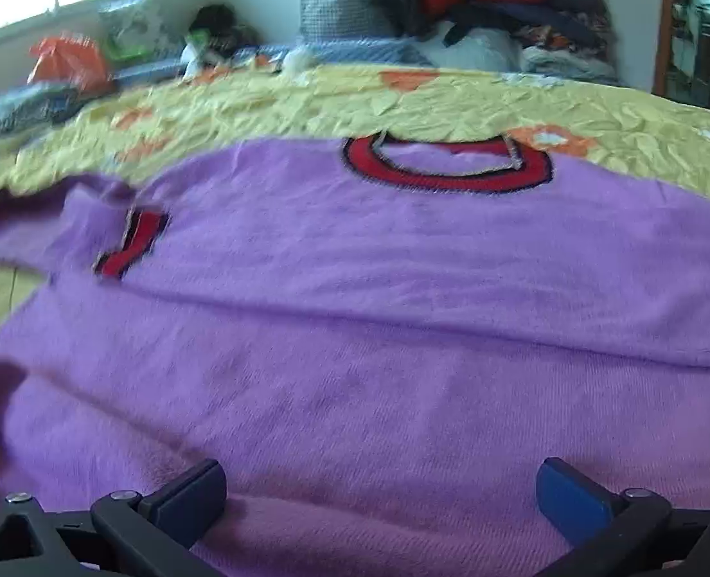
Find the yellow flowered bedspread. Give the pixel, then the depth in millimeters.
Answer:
(646, 114), 510 millimeters

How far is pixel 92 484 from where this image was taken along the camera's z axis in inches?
5.92

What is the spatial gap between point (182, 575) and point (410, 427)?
4.65 inches

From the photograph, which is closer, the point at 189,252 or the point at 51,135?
the point at 189,252

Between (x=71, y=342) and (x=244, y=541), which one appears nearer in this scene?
(x=244, y=541)

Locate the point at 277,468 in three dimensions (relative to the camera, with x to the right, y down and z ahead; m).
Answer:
(-0.028, 0.062, 0.158)

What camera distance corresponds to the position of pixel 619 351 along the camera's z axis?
0.604ft

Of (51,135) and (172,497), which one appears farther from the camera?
(51,135)

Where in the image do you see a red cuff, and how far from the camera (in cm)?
(129, 246), 30.7 cm

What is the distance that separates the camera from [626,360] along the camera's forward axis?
0.182 metres

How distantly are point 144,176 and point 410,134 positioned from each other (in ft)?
0.851

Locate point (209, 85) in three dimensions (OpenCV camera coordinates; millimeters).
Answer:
(-266, -377, 800)

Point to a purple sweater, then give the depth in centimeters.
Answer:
[389,320], 21.8 centimeters

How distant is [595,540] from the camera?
65mm

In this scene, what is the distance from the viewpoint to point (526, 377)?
0.181m

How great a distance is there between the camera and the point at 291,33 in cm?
265.4

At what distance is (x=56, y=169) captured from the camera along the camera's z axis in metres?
0.511

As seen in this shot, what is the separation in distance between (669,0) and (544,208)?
94.61 inches

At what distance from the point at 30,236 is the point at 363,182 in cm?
29.9

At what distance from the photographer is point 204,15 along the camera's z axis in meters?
2.617
